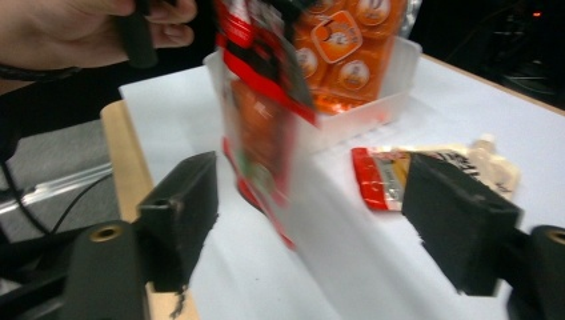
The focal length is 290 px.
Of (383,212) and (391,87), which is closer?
(383,212)

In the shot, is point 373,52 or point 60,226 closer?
point 373,52

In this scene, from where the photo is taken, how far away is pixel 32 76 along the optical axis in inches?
9.33

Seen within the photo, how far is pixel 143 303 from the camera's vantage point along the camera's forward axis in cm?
4.8

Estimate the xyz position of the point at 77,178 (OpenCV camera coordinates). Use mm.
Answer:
(-899, 82, 1267)

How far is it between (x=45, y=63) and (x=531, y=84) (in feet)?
6.967

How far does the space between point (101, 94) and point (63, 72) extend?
1283mm

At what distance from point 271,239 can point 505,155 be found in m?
0.288

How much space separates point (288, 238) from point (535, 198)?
24.9cm

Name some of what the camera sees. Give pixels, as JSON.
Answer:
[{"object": "pouch", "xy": [263, 114]}, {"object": "clear plastic bin", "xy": [372, 100]}]

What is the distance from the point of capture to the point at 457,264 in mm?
75

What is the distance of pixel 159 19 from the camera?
0.737ft

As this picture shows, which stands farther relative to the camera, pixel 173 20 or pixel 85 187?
pixel 85 187

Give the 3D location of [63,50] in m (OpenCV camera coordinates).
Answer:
(-0.174, -0.087, 0.229)

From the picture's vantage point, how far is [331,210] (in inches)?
11.22

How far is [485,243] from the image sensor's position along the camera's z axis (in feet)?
0.223

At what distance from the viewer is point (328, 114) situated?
399 millimetres

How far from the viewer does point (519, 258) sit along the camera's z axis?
6.3cm
